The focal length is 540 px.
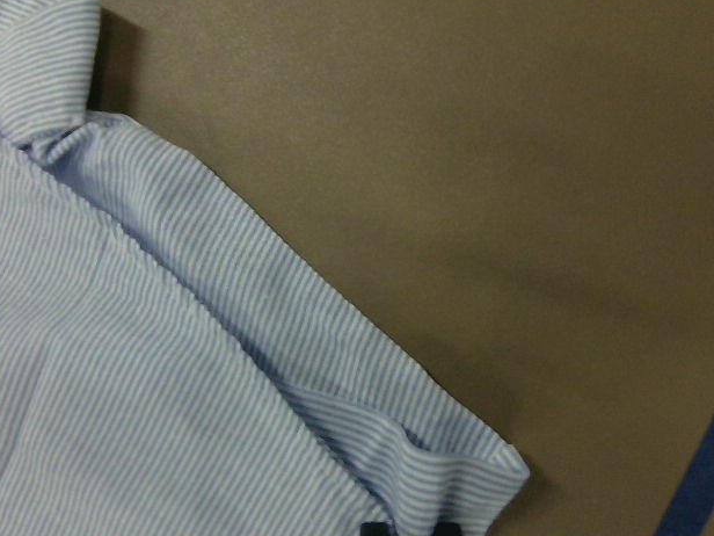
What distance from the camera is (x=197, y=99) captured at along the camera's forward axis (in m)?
0.187

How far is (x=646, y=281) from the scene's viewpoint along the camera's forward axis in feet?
0.488

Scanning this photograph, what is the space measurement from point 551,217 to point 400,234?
0.045 m

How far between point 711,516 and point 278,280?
14.0cm

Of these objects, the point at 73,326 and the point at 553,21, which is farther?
the point at 73,326

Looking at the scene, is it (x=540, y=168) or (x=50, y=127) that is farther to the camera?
(x=50, y=127)

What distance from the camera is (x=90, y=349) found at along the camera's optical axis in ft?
0.590

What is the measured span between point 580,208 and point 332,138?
0.260 feet

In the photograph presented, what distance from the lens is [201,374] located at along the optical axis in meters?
0.172

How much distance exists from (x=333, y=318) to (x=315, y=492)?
5.2 cm

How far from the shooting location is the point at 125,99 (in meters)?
0.195

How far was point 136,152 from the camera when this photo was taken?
17.8 centimetres

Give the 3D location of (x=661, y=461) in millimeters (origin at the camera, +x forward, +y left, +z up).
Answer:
(147, -84, -53)

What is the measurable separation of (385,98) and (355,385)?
91 mm

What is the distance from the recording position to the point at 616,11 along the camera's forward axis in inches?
6.00

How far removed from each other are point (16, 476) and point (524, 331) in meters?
0.178

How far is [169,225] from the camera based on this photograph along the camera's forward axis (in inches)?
6.92

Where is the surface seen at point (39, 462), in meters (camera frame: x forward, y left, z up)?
(0.184, 0.108, -0.066)

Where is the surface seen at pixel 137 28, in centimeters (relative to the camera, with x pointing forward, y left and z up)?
(19.4, 8.0, 8.7)

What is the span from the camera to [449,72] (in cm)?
16.5

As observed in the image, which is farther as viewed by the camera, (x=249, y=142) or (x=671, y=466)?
(x=249, y=142)
